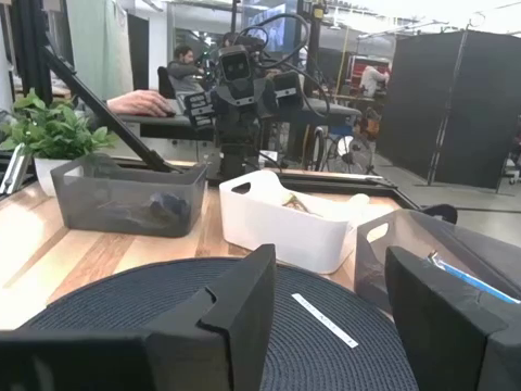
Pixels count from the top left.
How much more must the gripper move forward for its fingers to be level with the white bin at 313,238? Answer: ~305 mm
